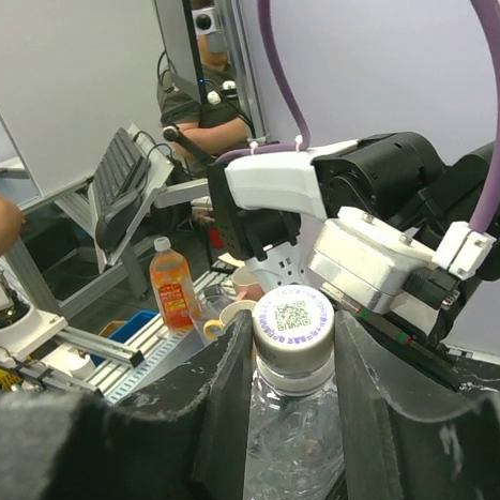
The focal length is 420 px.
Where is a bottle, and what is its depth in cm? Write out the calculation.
Pixel: (170, 273)
Endpoints: (160, 238), (183, 329)
Span in pixels = √((183 − 160)² + (329 − 238)²) = 94 px
Physical span ≈ 20.9 cm
Depth = focal length × physical span ÷ span in pixels = 420 × 20.9 ÷ 94 = 93.4 cm
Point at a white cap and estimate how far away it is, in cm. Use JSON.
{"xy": [293, 315], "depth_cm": 14.2}
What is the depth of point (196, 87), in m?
0.587
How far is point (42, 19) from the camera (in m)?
1.892
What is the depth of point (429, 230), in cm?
25.2
